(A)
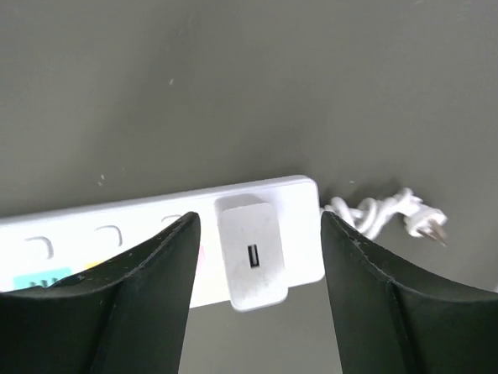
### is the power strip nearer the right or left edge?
left

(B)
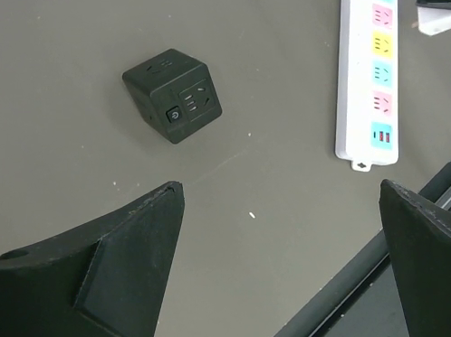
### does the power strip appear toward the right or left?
right

